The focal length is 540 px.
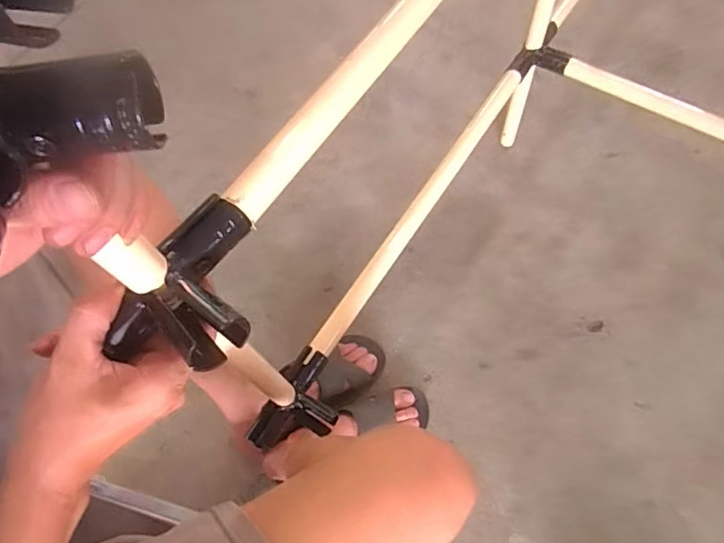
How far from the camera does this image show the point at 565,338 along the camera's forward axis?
87.8 centimetres

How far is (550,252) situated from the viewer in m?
0.955

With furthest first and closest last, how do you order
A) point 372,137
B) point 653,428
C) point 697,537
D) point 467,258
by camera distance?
1. point 372,137
2. point 467,258
3. point 653,428
4. point 697,537

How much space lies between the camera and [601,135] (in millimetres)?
1062

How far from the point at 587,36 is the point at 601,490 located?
0.909 m

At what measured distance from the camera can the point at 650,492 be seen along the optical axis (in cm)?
76.2

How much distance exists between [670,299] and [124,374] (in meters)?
0.875

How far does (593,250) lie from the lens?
952 millimetres

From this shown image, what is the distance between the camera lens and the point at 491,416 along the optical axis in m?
0.823

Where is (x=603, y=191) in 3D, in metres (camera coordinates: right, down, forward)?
(0.449, -0.149, 1.006)

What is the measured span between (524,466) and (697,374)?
312 millimetres

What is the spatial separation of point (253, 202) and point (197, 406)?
613 millimetres

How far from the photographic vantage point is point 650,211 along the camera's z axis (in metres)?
0.980

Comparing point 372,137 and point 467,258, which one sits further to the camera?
point 372,137

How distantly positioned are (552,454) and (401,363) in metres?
0.260

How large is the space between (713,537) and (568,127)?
734 millimetres

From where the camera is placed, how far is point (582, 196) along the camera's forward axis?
3.291ft

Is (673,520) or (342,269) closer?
(673,520)

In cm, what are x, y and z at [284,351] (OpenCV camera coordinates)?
(-12.8, 13.2, 89.0)

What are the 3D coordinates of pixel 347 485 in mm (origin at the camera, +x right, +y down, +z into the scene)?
(-9, 137, 348)

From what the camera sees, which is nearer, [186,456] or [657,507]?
[657,507]

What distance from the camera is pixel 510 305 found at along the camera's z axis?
2.980ft

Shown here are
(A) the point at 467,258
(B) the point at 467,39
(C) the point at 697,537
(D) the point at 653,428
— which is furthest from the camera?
(B) the point at 467,39
